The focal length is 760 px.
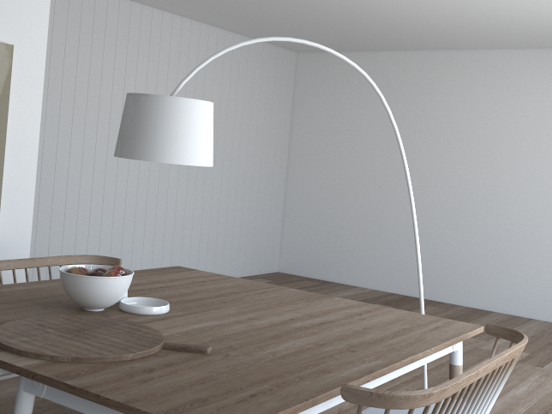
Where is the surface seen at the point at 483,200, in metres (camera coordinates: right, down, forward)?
(2.26, -0.08, 8.41)

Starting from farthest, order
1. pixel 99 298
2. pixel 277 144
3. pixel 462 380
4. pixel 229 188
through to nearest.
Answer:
1. pixel 277 144
2. pixel 229 188
3. pixel 99 298
4. pixel 462 380

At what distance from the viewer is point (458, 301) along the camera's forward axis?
8.58 m

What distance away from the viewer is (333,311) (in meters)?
3.62

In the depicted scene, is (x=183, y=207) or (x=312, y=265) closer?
(x=183, y=207)

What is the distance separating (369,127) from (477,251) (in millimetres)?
1934

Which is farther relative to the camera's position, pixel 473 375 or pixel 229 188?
pixel 229 188

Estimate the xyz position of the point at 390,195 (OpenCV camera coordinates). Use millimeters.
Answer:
(1345, -146, 9001)

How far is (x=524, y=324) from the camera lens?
7.80 m

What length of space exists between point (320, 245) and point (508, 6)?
416 centimetres

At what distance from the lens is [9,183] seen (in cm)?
474

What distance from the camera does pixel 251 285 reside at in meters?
4.16

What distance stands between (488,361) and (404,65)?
664cm

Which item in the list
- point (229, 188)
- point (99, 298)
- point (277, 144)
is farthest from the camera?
point (277, 144)

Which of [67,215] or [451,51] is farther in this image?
[451,51]

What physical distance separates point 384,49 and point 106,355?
7.12m

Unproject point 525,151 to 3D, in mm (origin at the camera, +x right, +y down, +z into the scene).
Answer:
(2651, -597, 8161)

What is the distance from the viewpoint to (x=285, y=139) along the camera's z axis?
9.67m

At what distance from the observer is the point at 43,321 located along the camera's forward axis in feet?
9.25

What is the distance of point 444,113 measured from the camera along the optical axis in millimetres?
8635

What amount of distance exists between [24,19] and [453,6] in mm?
3540

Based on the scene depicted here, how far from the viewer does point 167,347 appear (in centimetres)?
266

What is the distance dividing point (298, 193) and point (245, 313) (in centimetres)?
633
